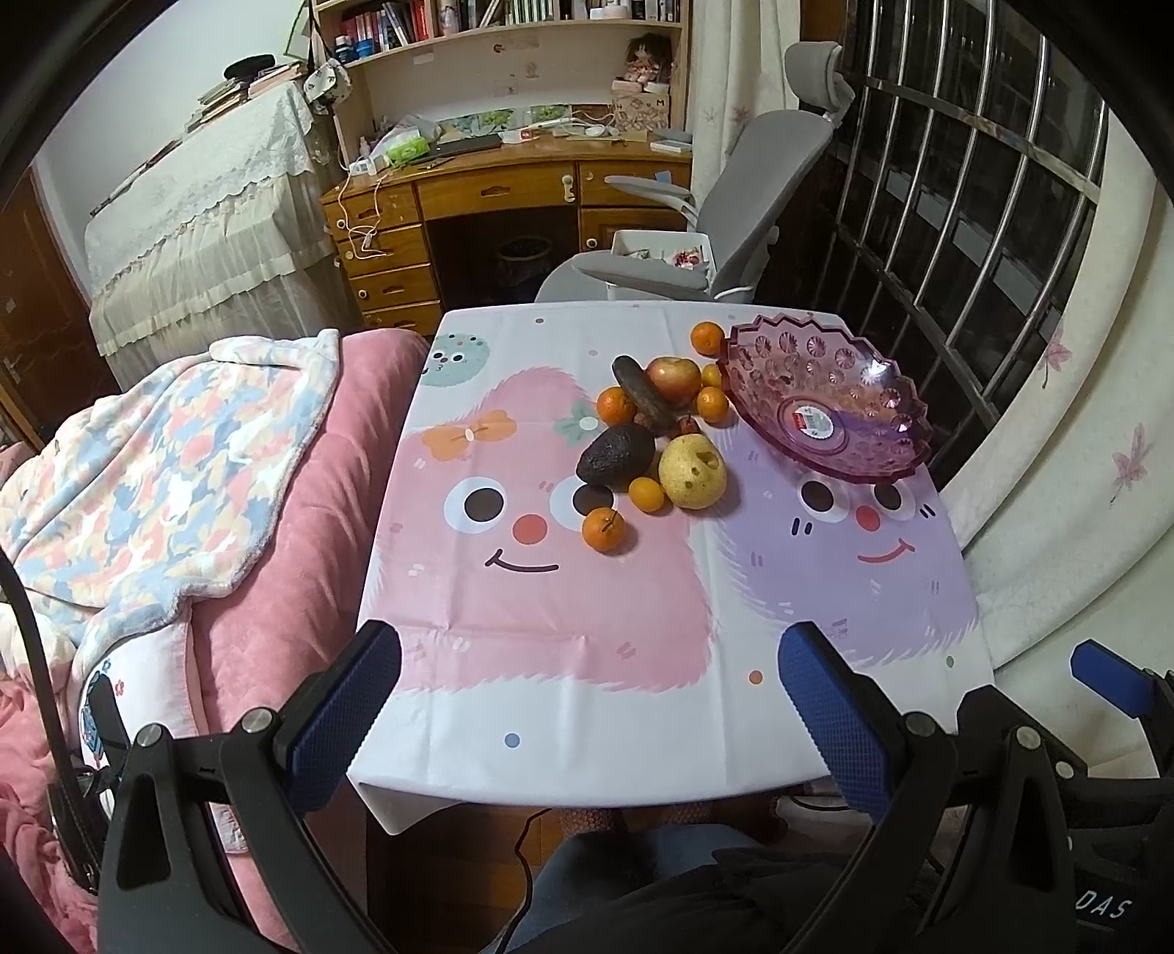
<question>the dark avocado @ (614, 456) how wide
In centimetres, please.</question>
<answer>I'd say 7.7 cm.</answer>
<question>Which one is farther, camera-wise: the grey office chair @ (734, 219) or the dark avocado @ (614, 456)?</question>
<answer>I'd go with the grey office chair.</answer>
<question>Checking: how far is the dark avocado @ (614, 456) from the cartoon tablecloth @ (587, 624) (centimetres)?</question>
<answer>The distance is about 16.0 cm.</answer>
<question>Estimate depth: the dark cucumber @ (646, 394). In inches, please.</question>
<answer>Roughly 18.1 in from the viewpoint.</answer>
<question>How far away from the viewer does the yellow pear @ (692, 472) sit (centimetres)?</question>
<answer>Roughly 40.5 cm.</answer>
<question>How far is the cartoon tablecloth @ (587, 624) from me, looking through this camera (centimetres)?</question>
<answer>Roughly 38.8 cm.</answer>
